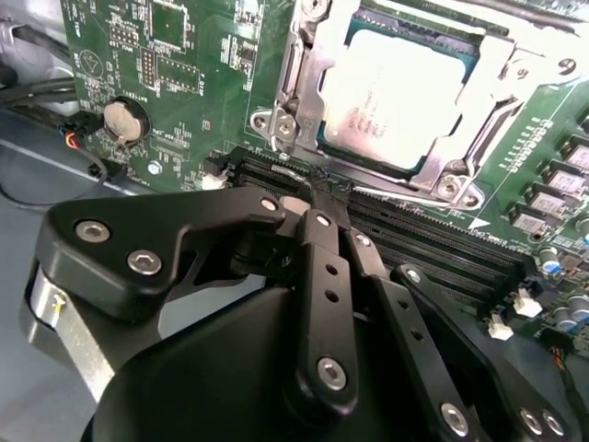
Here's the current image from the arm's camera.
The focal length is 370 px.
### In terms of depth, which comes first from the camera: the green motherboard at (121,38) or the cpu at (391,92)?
The cpu.

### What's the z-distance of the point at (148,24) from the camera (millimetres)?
Approx. 147 millimetres.

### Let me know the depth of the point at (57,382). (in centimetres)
Approx. 12.6 centimetres.

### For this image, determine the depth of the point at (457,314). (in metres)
Approx. 0.106 metres.

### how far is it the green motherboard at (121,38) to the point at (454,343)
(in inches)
Approx. 6.7 inches.

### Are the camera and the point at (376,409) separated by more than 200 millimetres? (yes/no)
No.

